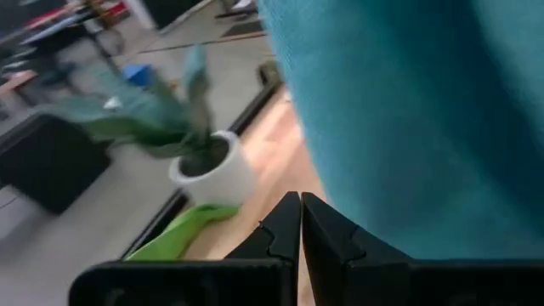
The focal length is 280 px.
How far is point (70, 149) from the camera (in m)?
2.132
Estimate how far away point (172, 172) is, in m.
0.369
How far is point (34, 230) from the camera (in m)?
2.093
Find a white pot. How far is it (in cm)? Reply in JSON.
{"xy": [223, 187], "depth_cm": 35.9}
